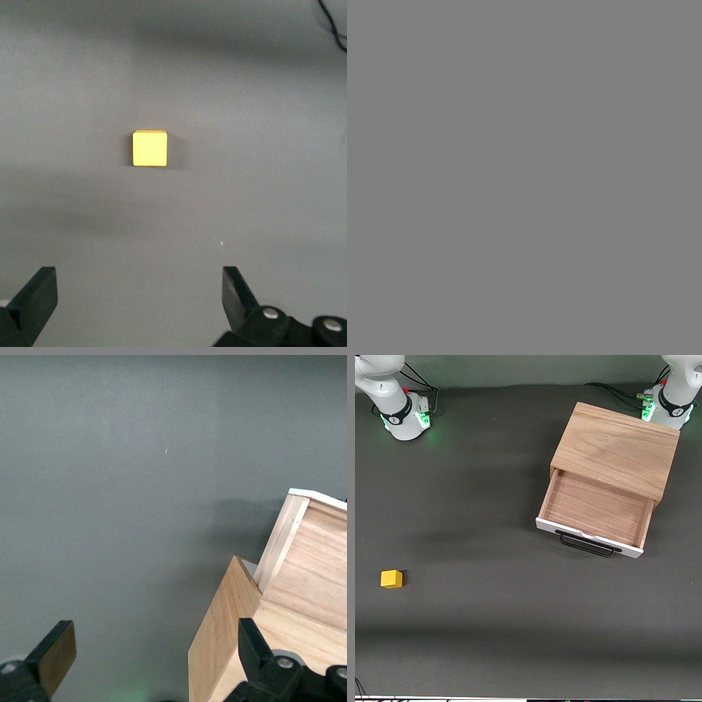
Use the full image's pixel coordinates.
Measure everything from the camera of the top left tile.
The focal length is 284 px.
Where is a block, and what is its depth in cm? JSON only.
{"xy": [150, 148], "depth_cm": 42.5}
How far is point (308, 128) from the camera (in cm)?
46.3
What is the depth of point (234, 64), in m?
0.443
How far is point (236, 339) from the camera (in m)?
0.085
